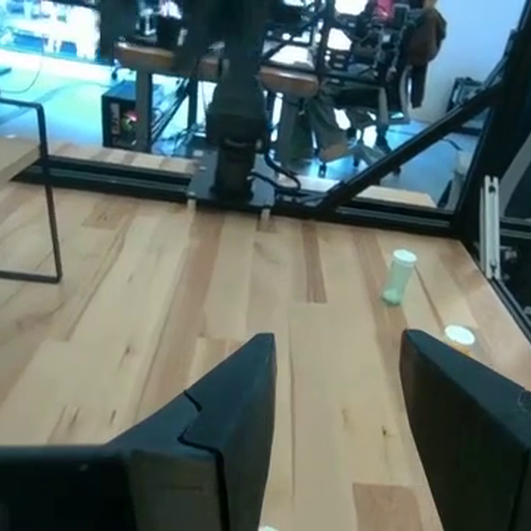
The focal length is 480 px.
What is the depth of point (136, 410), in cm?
37.1
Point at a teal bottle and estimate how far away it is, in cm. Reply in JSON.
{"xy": [403, 276], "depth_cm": 55.0}
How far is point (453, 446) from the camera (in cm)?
7.8
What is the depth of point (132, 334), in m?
0.446
